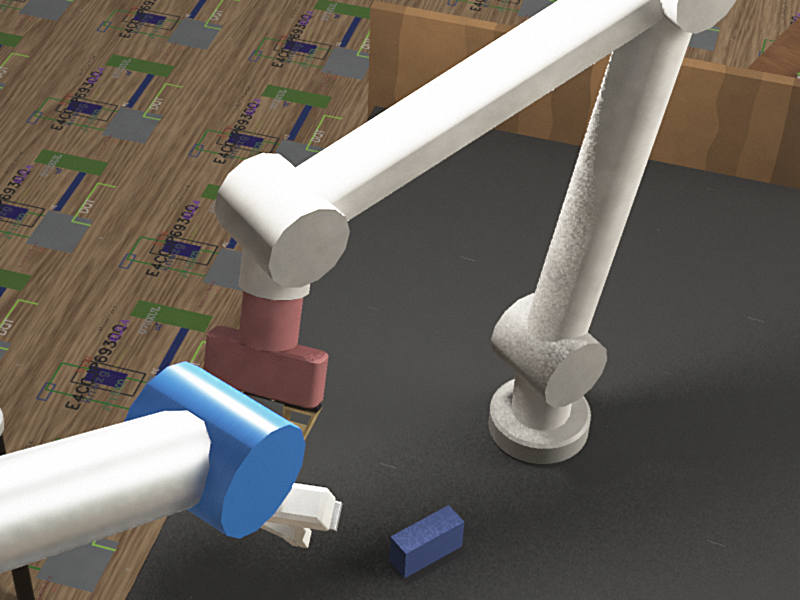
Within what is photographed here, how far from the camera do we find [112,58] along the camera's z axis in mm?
3822

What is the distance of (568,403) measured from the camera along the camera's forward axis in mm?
1887

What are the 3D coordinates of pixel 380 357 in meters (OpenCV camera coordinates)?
(-0.025, 0.073, 2.062)

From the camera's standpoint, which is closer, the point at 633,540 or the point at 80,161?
the point at 633,540

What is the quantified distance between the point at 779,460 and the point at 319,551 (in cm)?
57.0

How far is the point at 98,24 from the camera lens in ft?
12.88

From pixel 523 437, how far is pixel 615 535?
0.522 ft

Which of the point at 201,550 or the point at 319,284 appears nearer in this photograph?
the point at 201,550

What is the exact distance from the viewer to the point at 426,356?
206.6 centimetres

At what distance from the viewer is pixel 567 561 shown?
183.3cm

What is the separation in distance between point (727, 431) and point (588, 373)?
229 millimetres

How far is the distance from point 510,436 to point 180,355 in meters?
1.30

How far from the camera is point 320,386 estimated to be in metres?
1.62

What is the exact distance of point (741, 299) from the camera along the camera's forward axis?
85.25 inches

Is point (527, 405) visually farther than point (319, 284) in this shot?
No

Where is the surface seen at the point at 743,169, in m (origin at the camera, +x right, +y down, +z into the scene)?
(0.498, -0.189, 2.349)

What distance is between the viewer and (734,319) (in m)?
2.14

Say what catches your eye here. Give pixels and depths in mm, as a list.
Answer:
- block (426, 541): 1791 mm
